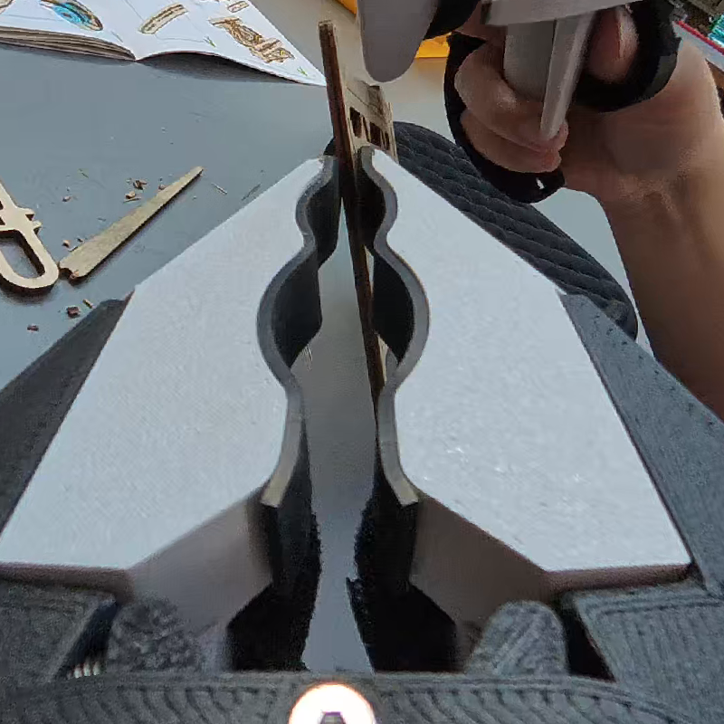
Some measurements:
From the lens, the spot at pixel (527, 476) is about 7.6 cm away.
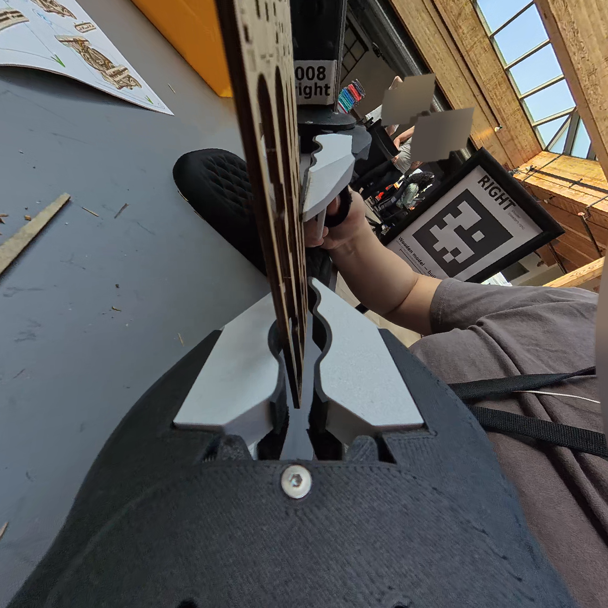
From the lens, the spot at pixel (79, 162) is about 15.4 cm away.
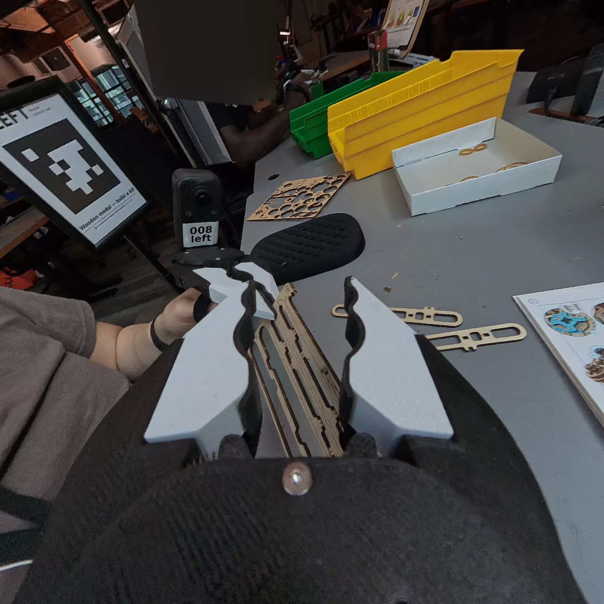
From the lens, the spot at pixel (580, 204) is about 28.3 cm away.
